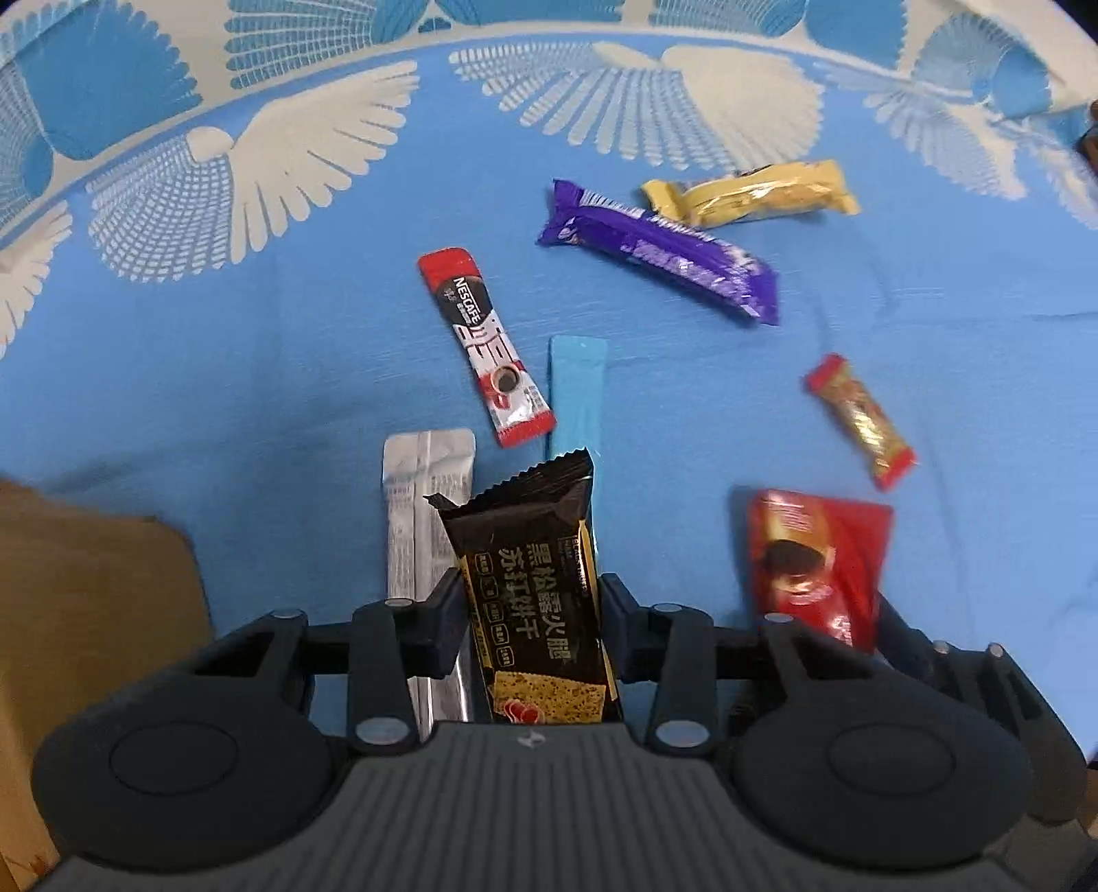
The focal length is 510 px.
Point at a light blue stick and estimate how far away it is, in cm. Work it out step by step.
Position in the image: (578, 392)
Edges: (550, 437), (600, 440)
Size in the image = sqrt((600 - 550)**2 + (440 - 437)**2) = 50 px
Actual size ~ 2.1 cm
Depth = focal length * actual size / size in the image = 510 * 2.1 / 50 = 21.4 cm
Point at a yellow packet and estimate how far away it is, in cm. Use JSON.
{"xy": [752, 192], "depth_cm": 21.5}
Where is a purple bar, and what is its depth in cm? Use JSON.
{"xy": [658, 250], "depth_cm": 21.2}
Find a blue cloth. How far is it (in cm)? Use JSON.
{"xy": [274, 356], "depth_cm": 21.8}
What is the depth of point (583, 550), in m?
0.13
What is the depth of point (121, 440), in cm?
20.9
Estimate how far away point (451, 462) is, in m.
0.20
